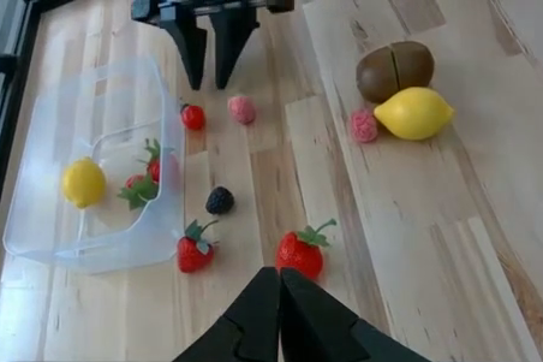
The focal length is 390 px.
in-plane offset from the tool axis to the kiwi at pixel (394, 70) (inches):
4 to the right, 2 up
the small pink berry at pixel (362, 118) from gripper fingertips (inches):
11
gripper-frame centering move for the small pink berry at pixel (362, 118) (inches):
3 to the right, 1 up
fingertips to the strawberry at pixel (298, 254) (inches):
7
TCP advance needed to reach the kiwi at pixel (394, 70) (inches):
10
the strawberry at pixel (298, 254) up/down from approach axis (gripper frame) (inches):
3 down
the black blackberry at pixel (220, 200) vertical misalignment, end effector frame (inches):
2 down
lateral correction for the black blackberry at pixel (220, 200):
left
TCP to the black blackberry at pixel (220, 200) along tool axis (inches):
9
